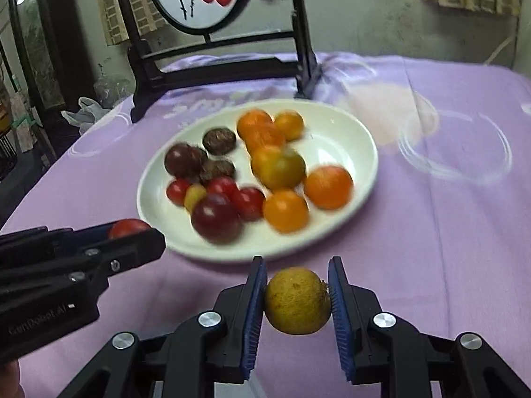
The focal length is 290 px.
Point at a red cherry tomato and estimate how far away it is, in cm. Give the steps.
Location: (248, 201)
Opposite edges: (241, 188), (259, 218)
Span in pixels = sqrt((259 - 241)**2 + (218 - 188)**2) = 35 px
Actual span ~ 3.1 cm
Distance = focal length * actual span / span in pixels = 290 * 3.1 / 35 = 25.7 cm
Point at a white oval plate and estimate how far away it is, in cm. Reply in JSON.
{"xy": [334, 138], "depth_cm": 34.1}
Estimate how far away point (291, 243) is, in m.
0.207
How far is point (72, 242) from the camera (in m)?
0.131
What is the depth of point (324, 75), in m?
0.497
